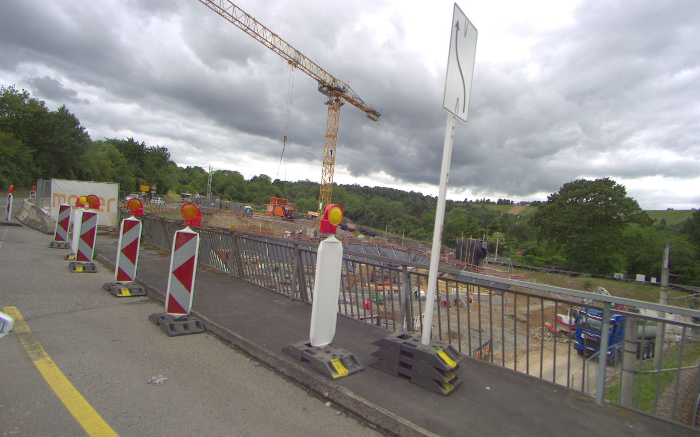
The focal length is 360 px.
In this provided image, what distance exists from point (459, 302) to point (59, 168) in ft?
170

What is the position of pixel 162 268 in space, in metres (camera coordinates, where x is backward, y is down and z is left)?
(-7.61, 0.81, 4.00)

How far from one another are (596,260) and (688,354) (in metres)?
59.7

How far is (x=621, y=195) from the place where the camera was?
74990mm

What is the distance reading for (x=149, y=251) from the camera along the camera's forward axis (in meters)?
9.98

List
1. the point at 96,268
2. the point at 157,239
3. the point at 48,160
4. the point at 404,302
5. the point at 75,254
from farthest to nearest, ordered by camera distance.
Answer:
1. the point at 48,160
2. the point at 404,302
3. the point at 157,239
4. the point at 75,254
5. the point at 96,268

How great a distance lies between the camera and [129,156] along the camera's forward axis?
79.6m

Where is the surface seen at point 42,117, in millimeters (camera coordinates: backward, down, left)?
(-43902, -13008, 37700)

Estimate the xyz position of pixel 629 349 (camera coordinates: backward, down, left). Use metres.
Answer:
(-9.58, 3.12, -7.41)

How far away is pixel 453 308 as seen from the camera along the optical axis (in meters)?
37.8

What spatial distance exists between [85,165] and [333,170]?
38.3 m

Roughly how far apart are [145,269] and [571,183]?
89.7 m

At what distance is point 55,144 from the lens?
43.2m

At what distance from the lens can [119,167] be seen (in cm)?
7131

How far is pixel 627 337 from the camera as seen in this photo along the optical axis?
966cm

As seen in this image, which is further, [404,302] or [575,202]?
[575,202]

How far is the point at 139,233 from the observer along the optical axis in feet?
20.2

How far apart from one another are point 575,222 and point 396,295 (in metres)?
50.5

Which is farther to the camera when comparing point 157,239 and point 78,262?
point 157,239

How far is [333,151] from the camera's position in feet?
218

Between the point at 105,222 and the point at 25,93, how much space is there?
4467 cm

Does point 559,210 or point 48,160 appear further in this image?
point 559,210

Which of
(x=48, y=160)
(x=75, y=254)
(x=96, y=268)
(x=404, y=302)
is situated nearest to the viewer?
(x=96, y=268)
